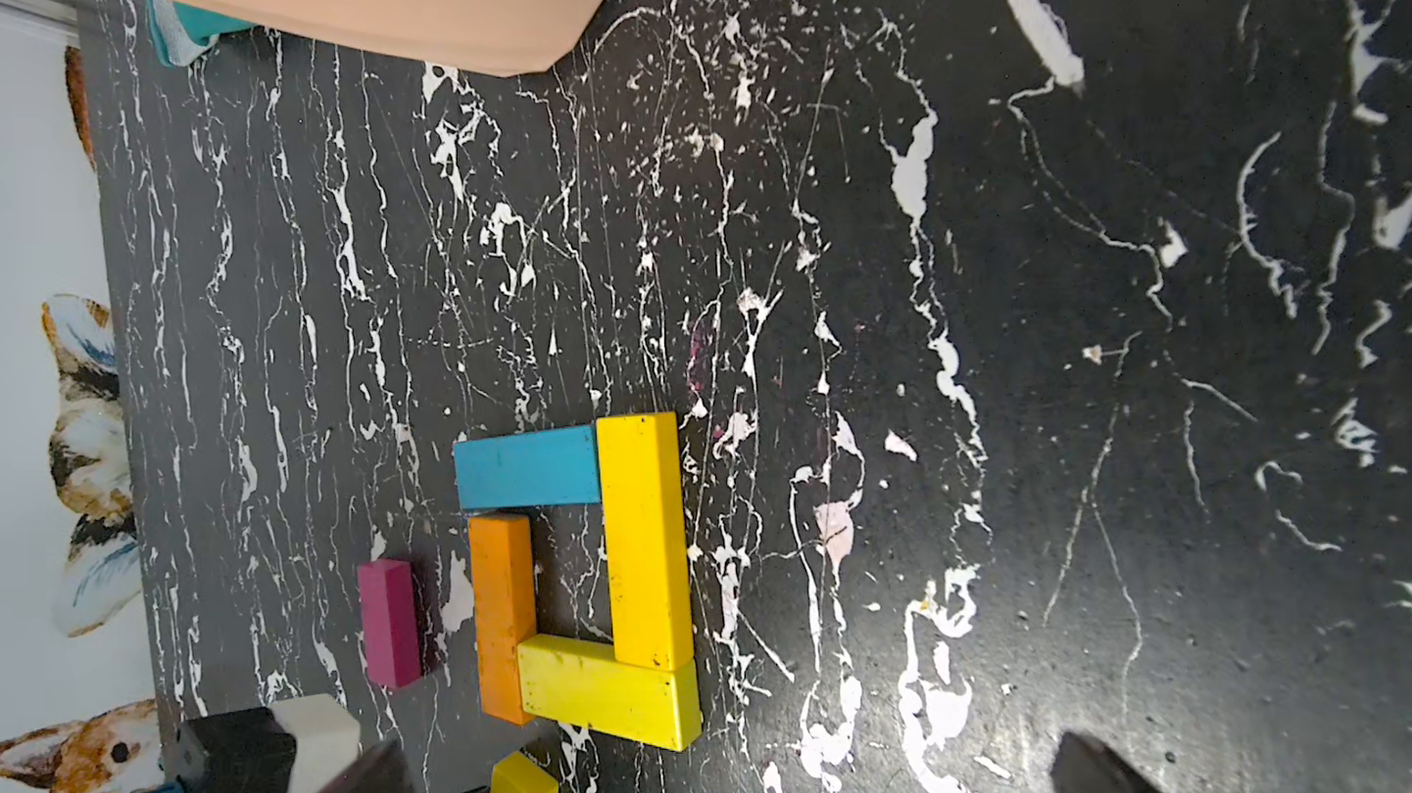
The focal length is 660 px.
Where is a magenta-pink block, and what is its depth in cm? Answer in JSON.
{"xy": [391, 629], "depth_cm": 34.7}
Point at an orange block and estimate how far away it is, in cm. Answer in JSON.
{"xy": [496, 531], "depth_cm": 29.7}
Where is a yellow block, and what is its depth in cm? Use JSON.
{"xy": [581, 686], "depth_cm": 27.2}
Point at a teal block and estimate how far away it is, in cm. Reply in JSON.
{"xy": [528, 470], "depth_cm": 28.2}
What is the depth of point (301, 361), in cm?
41.1
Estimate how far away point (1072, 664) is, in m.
0.187
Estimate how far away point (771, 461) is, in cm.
23.5
